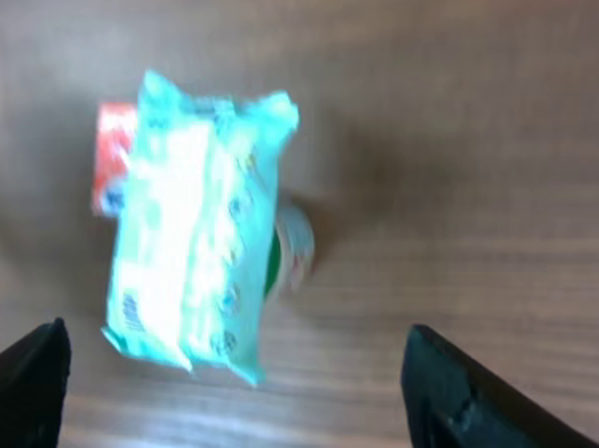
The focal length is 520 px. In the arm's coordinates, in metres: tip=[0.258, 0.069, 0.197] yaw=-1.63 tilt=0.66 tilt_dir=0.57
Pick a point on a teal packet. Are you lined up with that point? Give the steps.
Teal packet: at (210, 141)
Going straight down, the gripper lands at: (396, 253)
Error right in the image ~ -0.056 m
Error up in the image ~ 0.052 m
Image right, in the arm's axes = (cos(yaw), sin(yaw)) = (cos(-1.63), sin(-1.63)) = (-0.059, -0.998)
Image up, in the arm's axes = (-sin(yaw), cos(yaw)) = (0.998, -0.059)
Move = error right * image right + error up * image up = -0.056 * (-0.059, -0.998) + 0.052 * (0.998, -0.059) = (0.055, 0.053) m
Goal = tip + move = (0.258, 0.069) + (0.055, 0.053) = (0.313, 0.122) m
Length of the move = sqrt(0.055**2 + 0.053**2) = 0.076 m
Lined up (within 0.02 m)? 0.076 >= 0.02, so no
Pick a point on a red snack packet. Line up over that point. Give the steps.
Red snack packet: at (117, 114)
Going straight down, the gripper lands at: (396, 253)
Error right in the image ~ -0.171 m
Error up in the image ~ 0.085 m
Image right, in the arm's axes = (cos(yaw), sin(yaw)) = (cos(-1.63), sin(-1.63)) = (-0.059, -0.998)
Image up, in the arm's axes = (-sin(yaw), cos(yaw)) = (0.998, -0.059)
Move = error right * image right + error up * image up = -0.171 * (-0.059, -0.998) + 0.085 * (0.998, -0.059) = (0.095, 0.166) m
Goal = tip + move = (0.258, 0.069) + (0.095, 0.166) = (0.353, 0.235) m
Length of the move = sqrt(0.095**2 + 0.166**2) = 0.191 m
Lined up before moving (within 0.02 m)? 0.191 >= 0.02, so no
